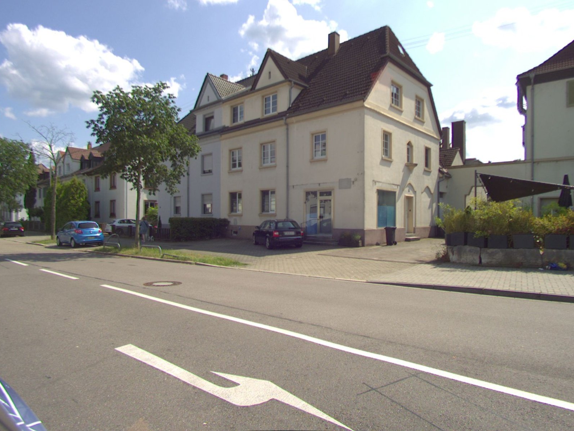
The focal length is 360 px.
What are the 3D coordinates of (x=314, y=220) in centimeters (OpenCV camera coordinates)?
(154, 29, 2019)

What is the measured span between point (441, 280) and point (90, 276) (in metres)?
9.03

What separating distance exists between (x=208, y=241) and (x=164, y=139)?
962 centimetres

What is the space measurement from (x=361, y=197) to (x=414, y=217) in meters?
6.23

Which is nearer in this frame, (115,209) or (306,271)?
(306,271)

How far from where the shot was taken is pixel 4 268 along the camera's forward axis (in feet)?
38.3

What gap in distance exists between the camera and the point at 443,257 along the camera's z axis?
1286 cm

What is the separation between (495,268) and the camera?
1046 centimetres

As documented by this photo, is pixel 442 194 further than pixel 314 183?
Yes

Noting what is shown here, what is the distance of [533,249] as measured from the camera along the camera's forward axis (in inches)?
411

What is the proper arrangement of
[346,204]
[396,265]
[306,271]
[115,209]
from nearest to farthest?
[306,271]
[396,265]
[346,204]
[115,209]

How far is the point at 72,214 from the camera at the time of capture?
3501 cm

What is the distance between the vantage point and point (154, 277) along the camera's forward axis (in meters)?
9.55

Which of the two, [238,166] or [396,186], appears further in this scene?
[238,166]

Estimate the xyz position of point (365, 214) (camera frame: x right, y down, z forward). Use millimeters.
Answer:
(3993, -36, 18073)

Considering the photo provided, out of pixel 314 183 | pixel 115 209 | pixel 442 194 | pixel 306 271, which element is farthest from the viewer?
pixel 115 209

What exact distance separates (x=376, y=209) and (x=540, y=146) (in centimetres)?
1316

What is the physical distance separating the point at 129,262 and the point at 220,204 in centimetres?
1252

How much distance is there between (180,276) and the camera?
32.4 ft

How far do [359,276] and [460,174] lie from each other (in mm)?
20069

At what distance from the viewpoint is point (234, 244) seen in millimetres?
20847

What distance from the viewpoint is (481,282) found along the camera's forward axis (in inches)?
326

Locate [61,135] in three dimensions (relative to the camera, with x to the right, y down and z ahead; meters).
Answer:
(-15.02, -5.15, 23.88)
